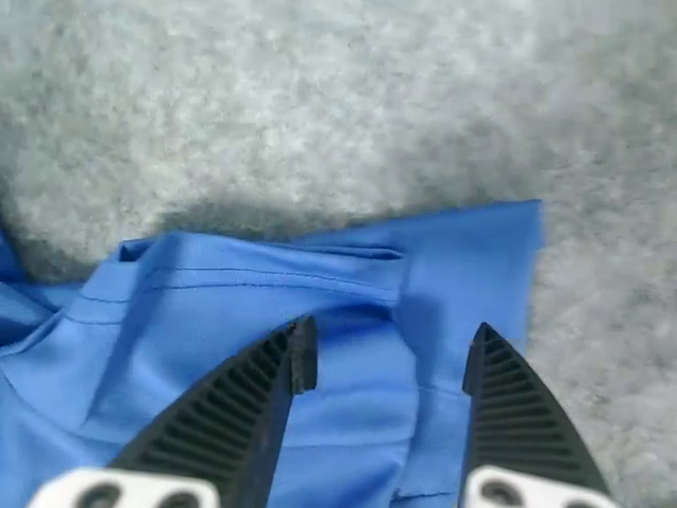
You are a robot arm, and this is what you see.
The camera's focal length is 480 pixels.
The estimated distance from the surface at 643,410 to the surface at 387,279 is 123 millimetres.
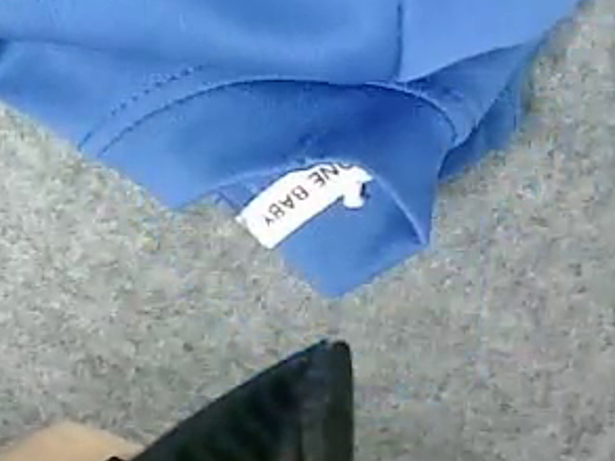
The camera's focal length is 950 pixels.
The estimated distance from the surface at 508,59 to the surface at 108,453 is 146 millimetres.
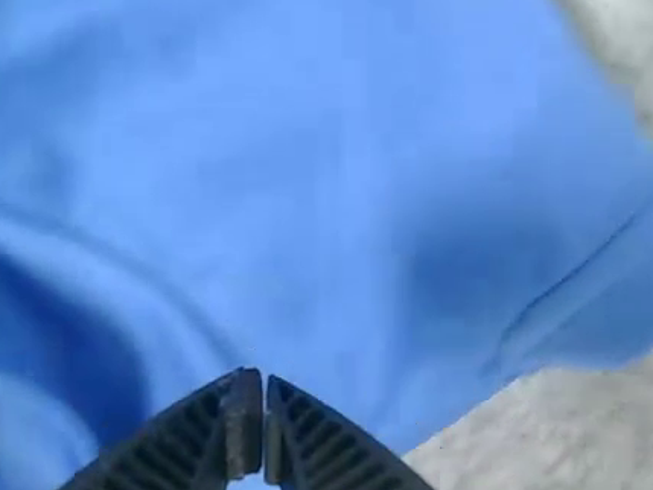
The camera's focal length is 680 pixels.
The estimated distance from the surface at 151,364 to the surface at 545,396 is 115 millimetres.
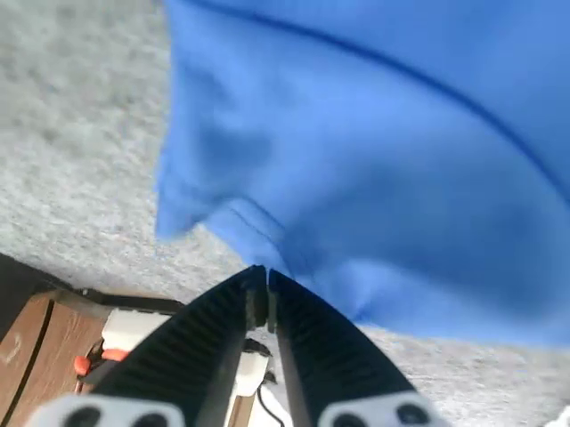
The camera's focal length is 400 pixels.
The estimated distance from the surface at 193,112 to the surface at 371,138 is 43 millimetres.
